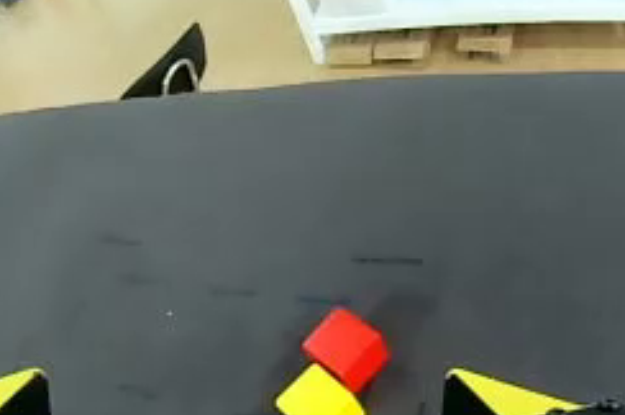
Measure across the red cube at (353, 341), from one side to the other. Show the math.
Real size ≈ 3.2 cm
Edge pixels: (330, 371), (368, 323)
Size in pixels = √((368 − 330)² + (371 − 323)²) = 61 px
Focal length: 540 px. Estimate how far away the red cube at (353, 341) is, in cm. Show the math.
Depth = focal length × real size ÷ size in pixels = 540 × 3.2 ÷ 61 = 28.3 cm
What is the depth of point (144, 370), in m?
0.340
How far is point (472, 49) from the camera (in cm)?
153.1
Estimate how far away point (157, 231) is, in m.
0.426
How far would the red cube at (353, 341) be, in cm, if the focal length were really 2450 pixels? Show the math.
Depth = focal length × real size ÷ size in pixels = 2450 × 3.2 ÷ 61 = 128.5 cm
